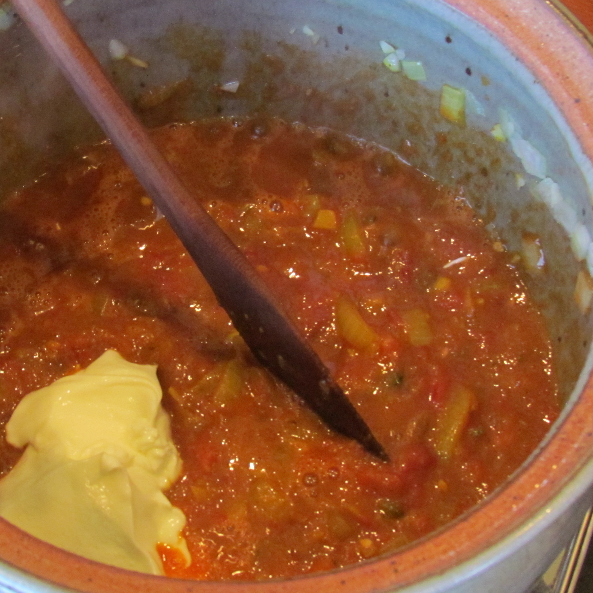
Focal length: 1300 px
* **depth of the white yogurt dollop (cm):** 42.7
